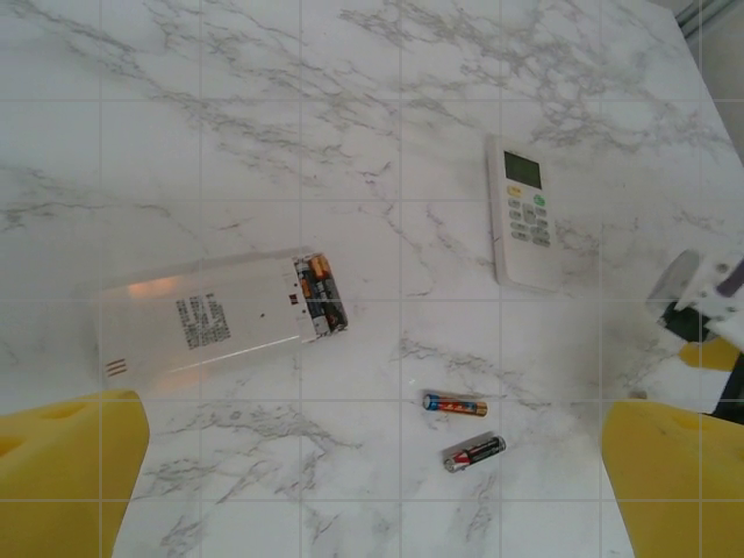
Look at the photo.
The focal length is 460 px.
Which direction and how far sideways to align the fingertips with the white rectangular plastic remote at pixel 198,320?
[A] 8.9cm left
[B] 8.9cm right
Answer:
A
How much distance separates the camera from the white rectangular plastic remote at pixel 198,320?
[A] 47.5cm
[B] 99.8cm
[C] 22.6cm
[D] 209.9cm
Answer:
C
